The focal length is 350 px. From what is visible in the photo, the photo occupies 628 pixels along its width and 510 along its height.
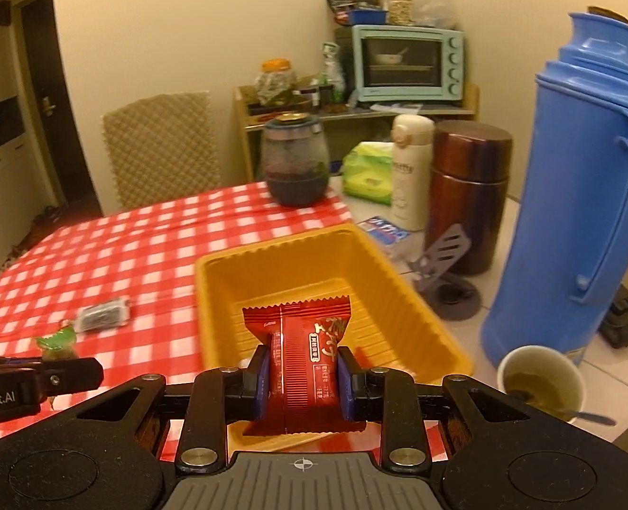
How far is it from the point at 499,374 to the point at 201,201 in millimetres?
647

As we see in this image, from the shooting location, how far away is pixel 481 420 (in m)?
0.065

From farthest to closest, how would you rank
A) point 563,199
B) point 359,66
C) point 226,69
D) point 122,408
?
point 226,69, point 359,66, point 563,199, point 122,408

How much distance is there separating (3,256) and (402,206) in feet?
8.968

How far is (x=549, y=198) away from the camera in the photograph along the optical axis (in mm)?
235

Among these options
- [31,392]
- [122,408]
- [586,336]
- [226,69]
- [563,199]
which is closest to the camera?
[122,408]

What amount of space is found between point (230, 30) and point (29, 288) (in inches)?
47.12

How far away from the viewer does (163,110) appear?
111.8 centimetres

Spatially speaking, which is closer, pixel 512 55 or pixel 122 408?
pixel 122 408

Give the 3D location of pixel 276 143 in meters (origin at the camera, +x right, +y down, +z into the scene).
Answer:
(-0.065, -0.196, 0.599)

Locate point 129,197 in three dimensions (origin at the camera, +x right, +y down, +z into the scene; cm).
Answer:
(-69.7, -22.3, 120.6)

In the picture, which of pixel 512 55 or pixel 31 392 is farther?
pixel 512 55

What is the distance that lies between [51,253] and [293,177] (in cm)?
53.4

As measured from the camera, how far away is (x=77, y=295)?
47.3 cm

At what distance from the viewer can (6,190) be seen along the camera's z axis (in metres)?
1.921

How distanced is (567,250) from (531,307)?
2.89 inches

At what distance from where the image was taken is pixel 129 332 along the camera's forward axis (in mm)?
404

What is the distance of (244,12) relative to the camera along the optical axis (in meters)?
1.158

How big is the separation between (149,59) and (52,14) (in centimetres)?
213.7

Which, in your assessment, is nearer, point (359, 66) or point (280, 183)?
point (280, 183)

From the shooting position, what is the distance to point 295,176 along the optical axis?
0.614 meters

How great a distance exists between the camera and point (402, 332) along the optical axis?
1.134ft

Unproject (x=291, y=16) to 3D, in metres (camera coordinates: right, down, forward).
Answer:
(-0.082, -0.973, 1.203)
